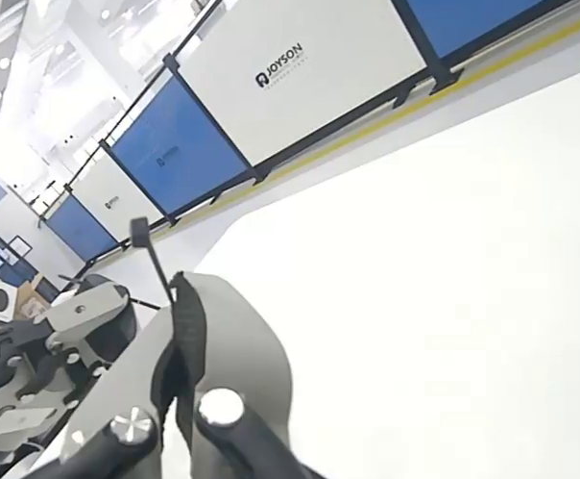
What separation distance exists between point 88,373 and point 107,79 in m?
7.215

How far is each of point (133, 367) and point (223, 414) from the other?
0.027 metres

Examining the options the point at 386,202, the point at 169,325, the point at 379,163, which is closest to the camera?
the point at 169,325

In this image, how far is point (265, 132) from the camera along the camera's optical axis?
2.947m

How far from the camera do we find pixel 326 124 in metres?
2.814

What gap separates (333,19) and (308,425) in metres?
2.474

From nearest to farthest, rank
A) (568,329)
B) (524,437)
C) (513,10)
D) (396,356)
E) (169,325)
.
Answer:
1. (169,325)
2. (524,437)
3. (568,329)
4. (396,356)
5. (513,10)

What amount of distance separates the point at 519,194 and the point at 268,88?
2.539 m

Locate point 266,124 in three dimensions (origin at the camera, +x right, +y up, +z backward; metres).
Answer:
(-0.176, 0.692, -2.916)

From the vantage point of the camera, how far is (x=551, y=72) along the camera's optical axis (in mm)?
1928

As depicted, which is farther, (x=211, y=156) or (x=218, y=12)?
(x=211, y=156)

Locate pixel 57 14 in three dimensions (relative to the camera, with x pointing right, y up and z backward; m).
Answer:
(-3.426, 3.286, -6.326)

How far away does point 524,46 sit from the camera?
7.329ft

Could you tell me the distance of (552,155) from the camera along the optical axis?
1.304ft

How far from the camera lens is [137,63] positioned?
677.9 centimetres

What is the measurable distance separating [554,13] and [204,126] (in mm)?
1805

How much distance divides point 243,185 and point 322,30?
3.625ft

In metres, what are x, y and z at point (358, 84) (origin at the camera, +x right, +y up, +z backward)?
(0.320, 0.789, -2.628)

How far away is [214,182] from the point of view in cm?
333.4

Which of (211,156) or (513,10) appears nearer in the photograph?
(513,10)

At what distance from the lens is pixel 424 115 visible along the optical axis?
230.6cm

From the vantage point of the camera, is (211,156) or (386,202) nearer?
(386,202)

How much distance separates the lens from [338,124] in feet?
9.207
